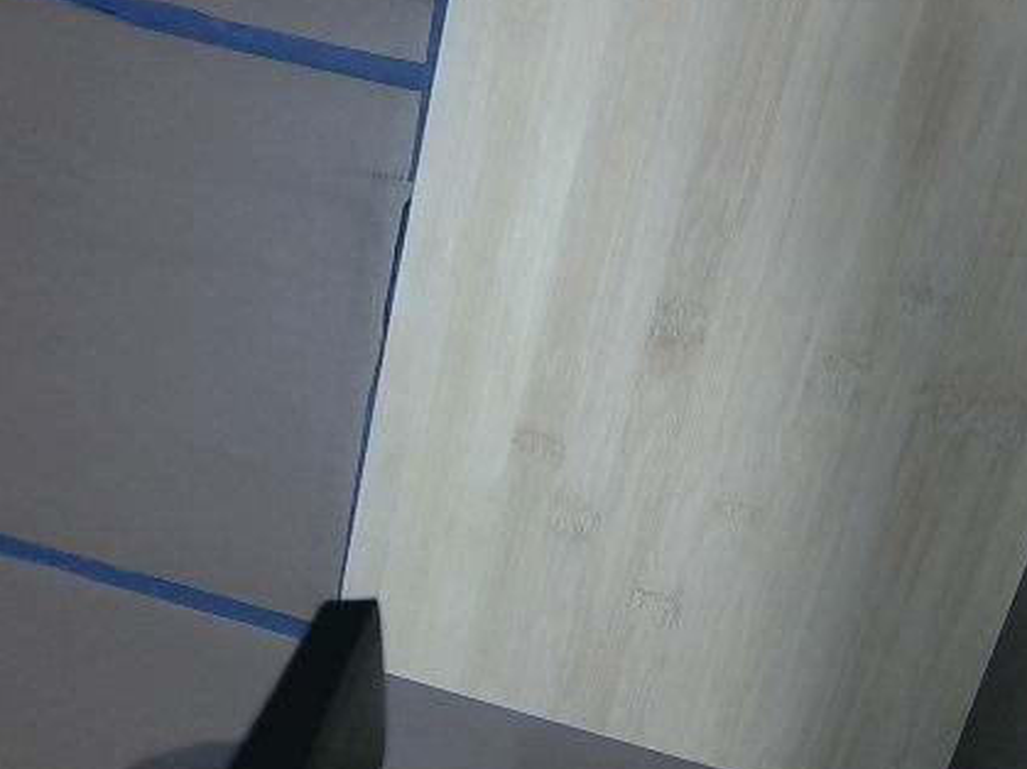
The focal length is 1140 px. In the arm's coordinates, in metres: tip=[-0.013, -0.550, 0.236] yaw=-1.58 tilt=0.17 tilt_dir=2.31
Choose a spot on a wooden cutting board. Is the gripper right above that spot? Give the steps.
Wooden cutting board: at (797, 175)
Where the gripper would land: (759, 235)
Error right in the image: about 0.012 m
Error up in the image: about 0.021 m
Image right, in the arm's axes = (cos(yaw), sin(yaw)) = (cos(-1.58), sin(-1.58)) = (-0.009, -1.000)
Image up, in the arm's axes = (-sin(yaw), cos(yaw)) = (1.000, -0.009)
Move = error right * image right + error up * image up = 0.012 * (-0.009, -1.000) + 0.021 * (1.000, -0.009) = (0.021, -0.012) m
Goal = tip + move = (-0.013, -0.550) + (0.021, -0.012) = (0.008, -0.562) m
Length of the move = sqrt(0.021^2 + (-0.012)^2) = 0.024 m
Lined up (within 0.02 m)? 0.024 >= 0.02, so no
